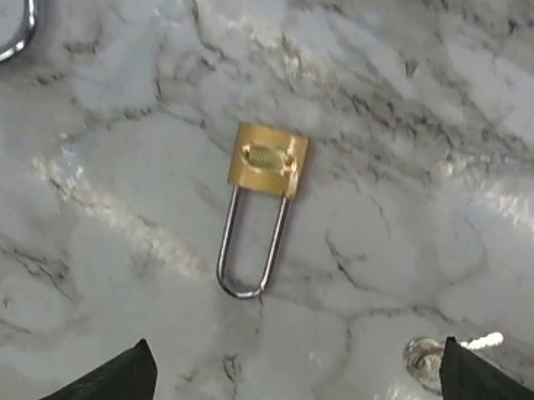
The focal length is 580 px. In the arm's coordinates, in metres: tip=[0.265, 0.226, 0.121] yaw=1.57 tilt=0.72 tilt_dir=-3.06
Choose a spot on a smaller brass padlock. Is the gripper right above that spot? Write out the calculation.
Smaller brass padlock: pixel (267, 161)
Spot straight below the gripper: (323, 289)
Error right in the image ≈ -0.021 m
Error up in the image ≈ 0.055 m
Image right, in the arm's axes = (cos(yaw), sin(yaw)) = (cos(1.57), sin(1.57)) = (0.001, 1.000)
Image up, in the arm's axes = (-sin(yaw), cos(yaw)) = (-1.000, 0.001)
Move = error right × image right + error up × image up = -0.021 × (0.001, 1.000) + 0.055 × (-1.000, 0.001) = (-0.055, -0.021) m
Target = tip + move = (0.265, 0.226) + (-0.055, -0.021) = (0.210, 0.205) m
Length of the move = √((-0.055)² + (-0.021)²) = 0.059 m
Lined up (within 0.02 m)? 0.059 ≥ 0.02, so no
